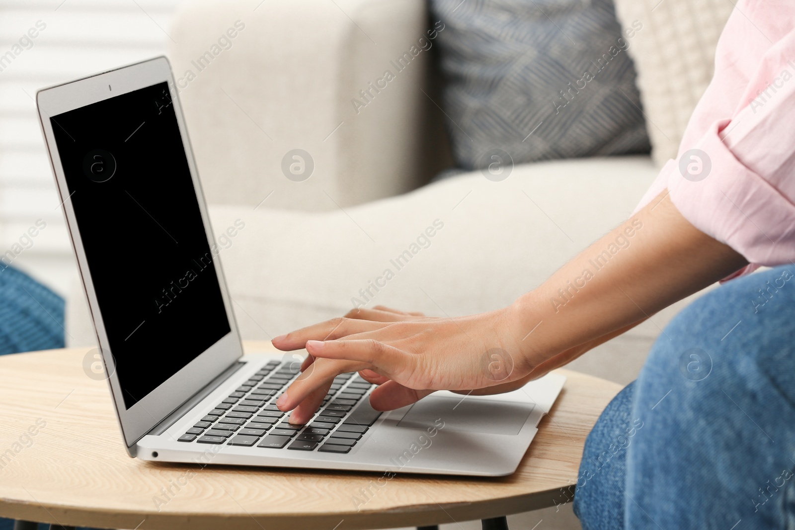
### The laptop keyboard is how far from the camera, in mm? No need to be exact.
Around 683 millimetres

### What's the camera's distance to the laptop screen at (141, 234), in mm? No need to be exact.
Around 714 millimetres

